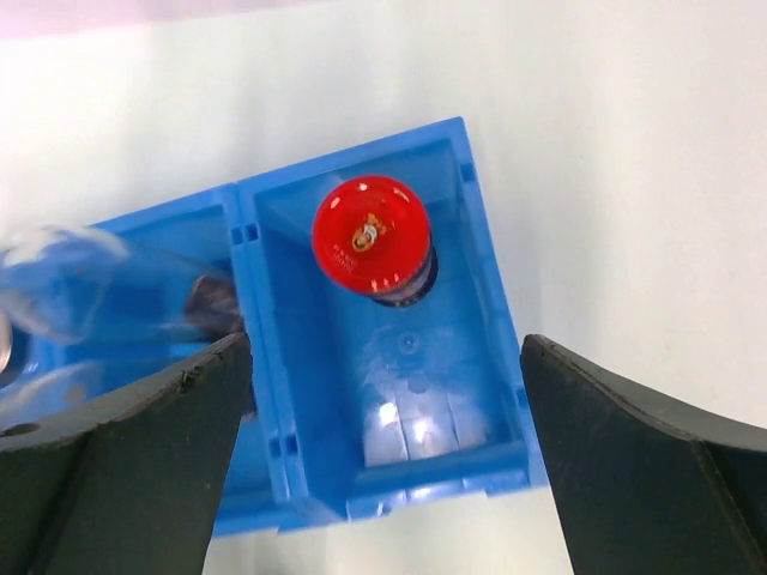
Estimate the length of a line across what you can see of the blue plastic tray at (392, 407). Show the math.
Real size ≈ 24.2 cm
Edge pixels: (281, 169), (382, 514)
Size in pixels = √((382 - 281)² + (514 - 169)²) = 359 px
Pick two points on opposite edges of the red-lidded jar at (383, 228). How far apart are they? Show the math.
Real size ≈ 6.5 cm
Edge pixels: (355, 292), (403, 185)
Size in pixels = √((403 - 355)² + (292 - 185)²) = 117 px
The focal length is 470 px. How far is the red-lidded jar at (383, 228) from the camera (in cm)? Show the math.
Depth = focal length · real size / size in pixels = 470 · 6.5 / 117 = 26.1 cm
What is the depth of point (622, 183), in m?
0.373
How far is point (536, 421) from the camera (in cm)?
13.6
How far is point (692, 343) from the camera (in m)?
0.352
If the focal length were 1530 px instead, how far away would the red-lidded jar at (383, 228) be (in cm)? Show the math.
Depth = focal length · real size / size in pixels = 1530 · 6.5 / 117 = 85.0 cm
